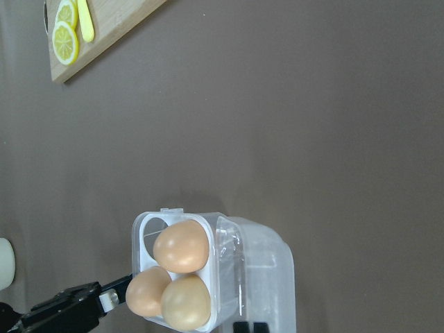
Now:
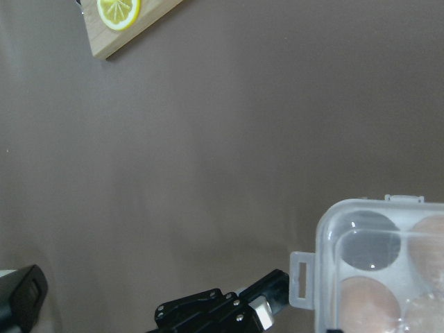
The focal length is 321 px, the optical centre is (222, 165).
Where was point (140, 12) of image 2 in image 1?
[79, 54]
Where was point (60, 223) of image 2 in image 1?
[31, 208]
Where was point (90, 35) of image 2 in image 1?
[51, 64]
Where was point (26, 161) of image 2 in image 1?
[15, 155]
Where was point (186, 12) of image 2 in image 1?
[110, 57]
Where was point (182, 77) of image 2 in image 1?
[105, 107]
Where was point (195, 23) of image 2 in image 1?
[114, 66]
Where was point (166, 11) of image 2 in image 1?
[98, 53]
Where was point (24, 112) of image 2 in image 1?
[16, 115]
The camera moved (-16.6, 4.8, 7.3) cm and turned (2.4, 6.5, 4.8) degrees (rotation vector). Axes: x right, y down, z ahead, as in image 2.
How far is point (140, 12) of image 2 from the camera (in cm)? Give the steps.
Match in image 1: (79, 54)
Lens distortion: small
Corrected for the turn = (79, 54) rotated by (-2.4, -6.5, -4.8) degrees = (26, 77)
Shift in x = 26 − 140 = -114 px
Pixels from centre = 26 − 222 = -196 px
Depth = (focal length × move right − pixels from centre × move ahead) / shift = (321 × (-16.6) − (-196) × 7.3) / (-114) = (-5328.6 − (-1430.8)) / (-114) = -3897.8 / (-114) = 34.2 cm
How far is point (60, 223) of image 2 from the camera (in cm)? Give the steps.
Match in image 1: (31, 208)
Lens distortion: small
Corrected for the turn = (31, 208) rotated by (-2.4, -6.5, -4.8) degrees = (-19, 245)
Shift in x = -19 − 60 = -79 px
Pixels from centre = -19 − 222 = -241 px
Depth = (focal length × move right − pixels from centre × move ahead) / shift = (321 × (-16.6) − (-241) × 7.3) / (-79) = (-5328.6 − (-1759.3)) / (-79) = -3569.3 / (-79) = 45.2 cm
